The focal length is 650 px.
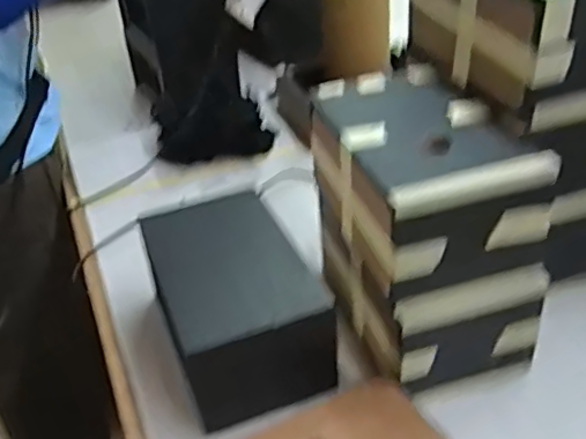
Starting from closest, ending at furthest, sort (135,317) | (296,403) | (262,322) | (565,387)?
(262,322) < (296,403) < (135,317) < (565,387)

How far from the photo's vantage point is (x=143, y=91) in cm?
125.3

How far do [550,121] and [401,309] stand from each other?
0.664ft

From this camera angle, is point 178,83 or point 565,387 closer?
point 565,387

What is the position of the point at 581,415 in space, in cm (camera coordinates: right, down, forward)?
(34.6, 23.5, 79.0)

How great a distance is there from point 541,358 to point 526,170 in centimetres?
41.4

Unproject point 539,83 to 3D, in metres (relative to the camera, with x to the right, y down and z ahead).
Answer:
(0.199, -0.110, 0.531)

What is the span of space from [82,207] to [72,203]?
26 millimetres

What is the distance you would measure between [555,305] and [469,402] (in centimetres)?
16.2

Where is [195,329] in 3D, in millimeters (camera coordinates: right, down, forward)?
(-82, 93, 542)

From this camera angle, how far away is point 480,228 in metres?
0.508

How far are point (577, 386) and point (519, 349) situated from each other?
0.866 ft

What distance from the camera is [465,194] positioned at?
1.589 ft

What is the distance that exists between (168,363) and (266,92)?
60.3cm

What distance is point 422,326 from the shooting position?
53.8 cm

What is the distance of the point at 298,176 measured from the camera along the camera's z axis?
885mm

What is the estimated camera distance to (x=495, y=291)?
1.798 feet

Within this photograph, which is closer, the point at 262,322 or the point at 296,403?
the point at 262,322

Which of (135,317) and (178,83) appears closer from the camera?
(135,317)

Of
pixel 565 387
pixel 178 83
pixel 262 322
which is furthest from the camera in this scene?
pixel 178 83

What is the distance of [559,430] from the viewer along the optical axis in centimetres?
79.8

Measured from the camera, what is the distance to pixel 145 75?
1.233m

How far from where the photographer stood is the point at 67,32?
1691 millimetres
